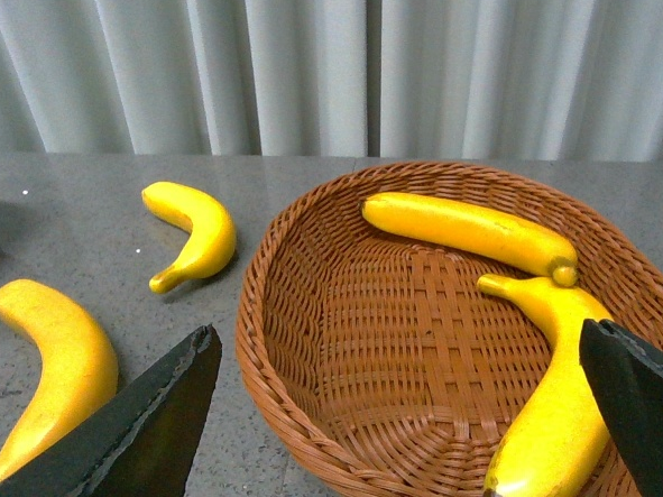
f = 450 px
Input: How far past the fingertips, in the pointing direction, is the yellow banana at [500, 236]? (Unit: cm)
Output: 22.2 centimetres
Input: How far past the fingertips, in the pointing direction, is the wicker basket at [390, 374]? (Unit: cm)
Output: 11.8 centimetres
Input: If the gripper were to line up with the wicker basket at [390, 374], would it shift left or right?
Output: right
Input: Left/right offset of the yellow banana at [500, 236] with respect to the end effector? (Unit: cm)
Output: right: 10.7 centimetres
